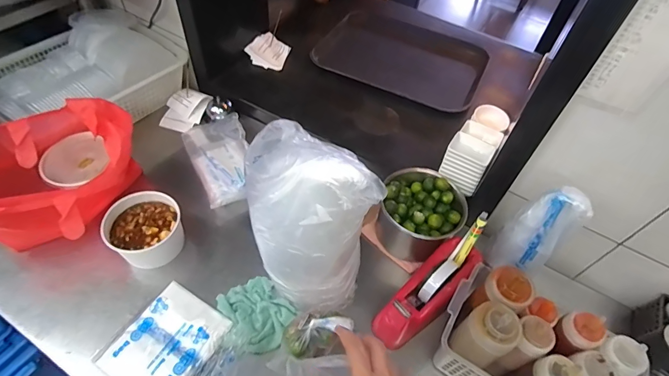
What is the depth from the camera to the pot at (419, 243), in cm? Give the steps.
Opposite edges: (421, 167), (421, 262)
Physical size across the view ≈ 18.0 cm
Size in pixels = 262 - 167 = 95 px
Focal length ≈ 370 px
Depth = focal length × physical size / size in pixels = 370 × 18.0 / 95 = 70.1 cm
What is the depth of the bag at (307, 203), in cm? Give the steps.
Opposite edges: (298, 123), (298, 308)
Physical size across the view ≈ 27.2 cm
Size in pixels = 308 - 123 = 185 px
Depth = focal length × physical size / size in pixels = 370 × 27.2 / 185 = 54.4 cm
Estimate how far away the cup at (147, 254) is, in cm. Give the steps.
Opposite edges: (99, 231), (184, 231)
Physical size across the view ≈ 15.1 cm
Size in pixels = 184 - 99 = 85 px
Depth = focal length × physical size / size in pixels = 370 × 15.1 / 85 = 65.7 cm
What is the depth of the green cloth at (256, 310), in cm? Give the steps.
Opposite edges: (239, 284), (271, 351)
Physical size across the view ≈ 12.2 cm
Size in pixels = √((271 - 239)² + (351 - 284)²) = 74 px
Depth = focal length × physical size / size in pixels = 370 × 12.2 / 74 = 61.0 cm
